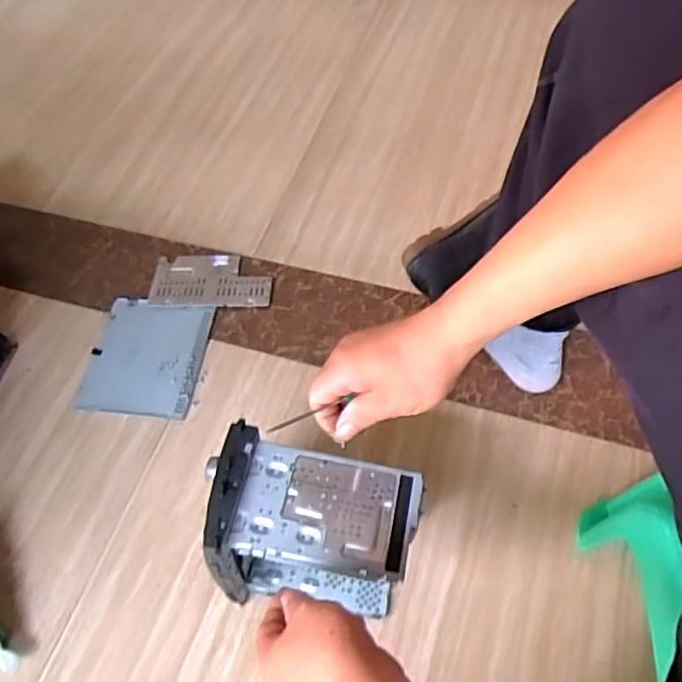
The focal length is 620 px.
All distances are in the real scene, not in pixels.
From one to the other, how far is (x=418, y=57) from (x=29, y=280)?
2.574 feet

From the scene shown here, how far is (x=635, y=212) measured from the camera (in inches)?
13.25

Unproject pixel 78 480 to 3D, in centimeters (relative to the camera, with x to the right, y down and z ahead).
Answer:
(-32.4, 17.3, 76.9)

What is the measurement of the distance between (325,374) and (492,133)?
2.445 feet

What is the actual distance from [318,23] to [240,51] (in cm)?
17.0

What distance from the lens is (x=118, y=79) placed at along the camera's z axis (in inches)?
48.43

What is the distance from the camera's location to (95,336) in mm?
884

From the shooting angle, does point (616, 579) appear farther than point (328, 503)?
Yes

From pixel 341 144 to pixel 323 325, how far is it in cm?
36.9

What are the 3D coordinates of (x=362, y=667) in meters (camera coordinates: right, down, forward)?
(0.013, 0.191, 0.363)

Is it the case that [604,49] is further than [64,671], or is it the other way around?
[64,671]

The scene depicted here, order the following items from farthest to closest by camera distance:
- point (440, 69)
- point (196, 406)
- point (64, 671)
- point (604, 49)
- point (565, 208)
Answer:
point (440, 69)
point (196, 406)
point (64, 671)
point (604, 49)
point (565, 208)

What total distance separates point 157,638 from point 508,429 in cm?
46.9

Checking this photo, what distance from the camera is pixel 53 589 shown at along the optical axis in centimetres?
70.9

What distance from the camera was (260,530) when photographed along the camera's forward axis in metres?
0.53

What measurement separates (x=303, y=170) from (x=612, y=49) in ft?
2.23

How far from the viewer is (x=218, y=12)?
1.34 meters

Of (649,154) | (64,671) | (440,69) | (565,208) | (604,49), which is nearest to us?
(649,154)

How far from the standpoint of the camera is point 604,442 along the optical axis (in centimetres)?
74.8

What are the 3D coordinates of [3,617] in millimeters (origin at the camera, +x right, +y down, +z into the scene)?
(-381, 313, 703)

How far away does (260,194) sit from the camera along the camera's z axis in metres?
1.01

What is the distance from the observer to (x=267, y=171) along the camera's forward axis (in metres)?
1.05

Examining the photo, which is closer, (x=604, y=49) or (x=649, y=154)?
(x=649, y=154)
